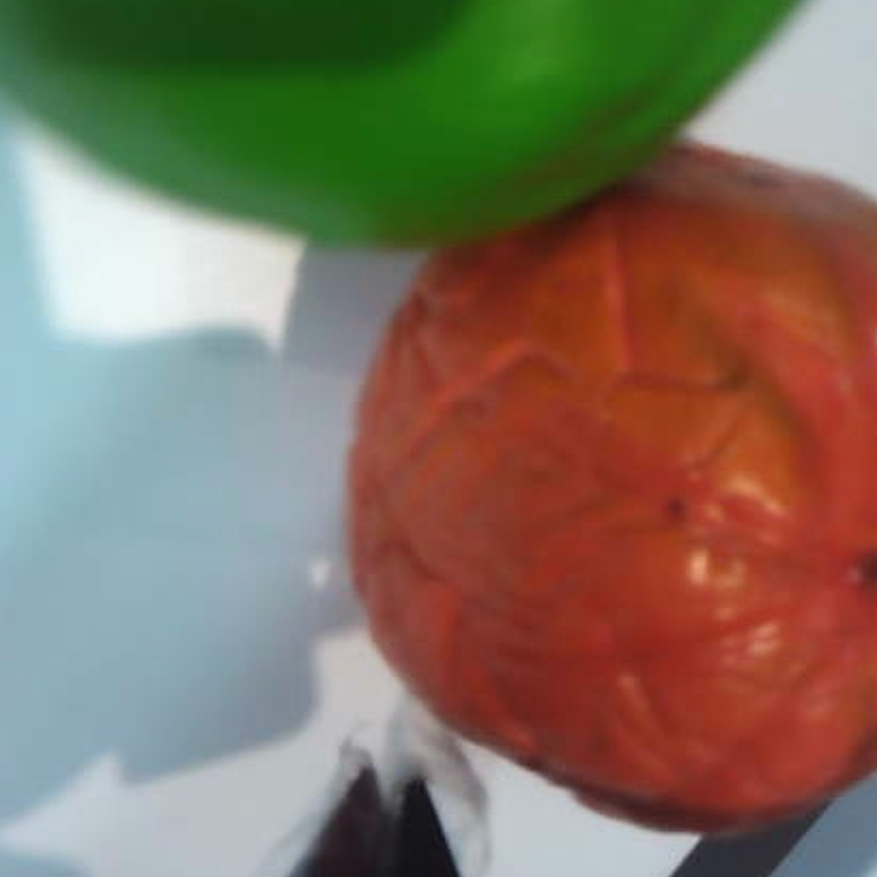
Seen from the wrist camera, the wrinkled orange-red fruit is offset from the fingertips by 2.6 cm to the right.
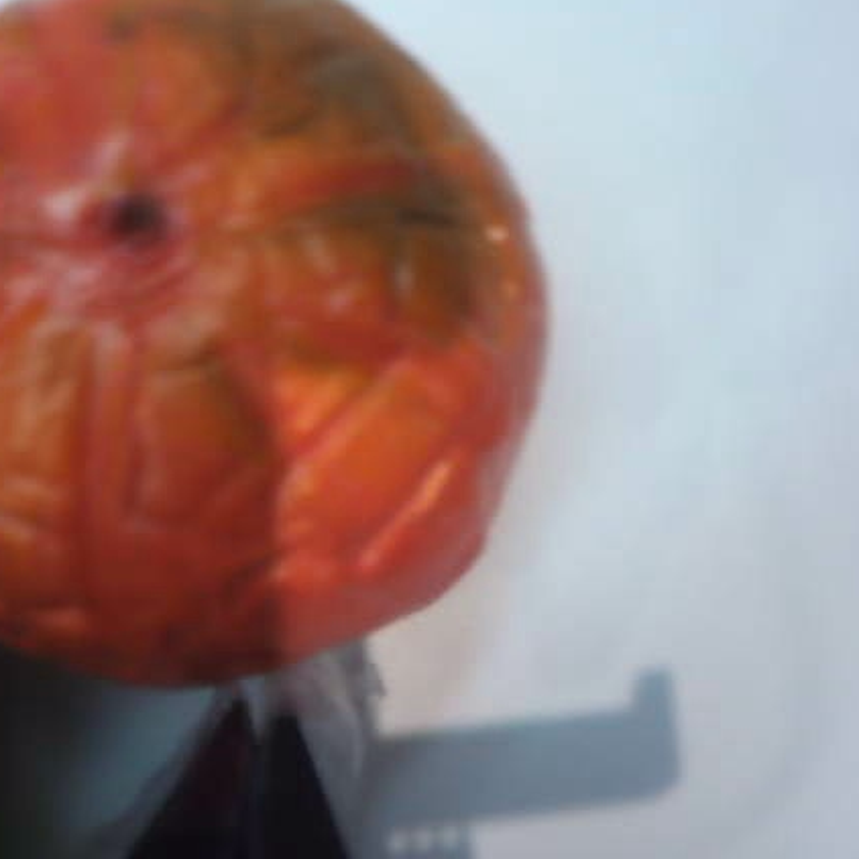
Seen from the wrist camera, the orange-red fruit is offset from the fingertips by 0.2 cm to the left.
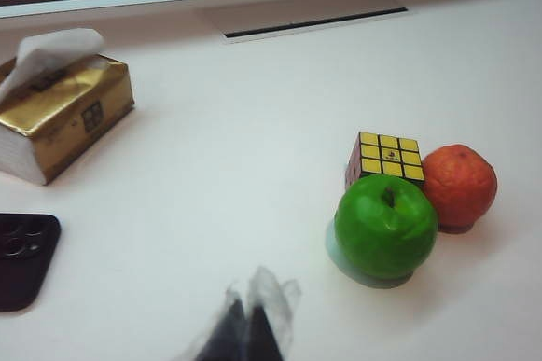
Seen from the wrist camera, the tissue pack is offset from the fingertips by 19.4 cm to the left.
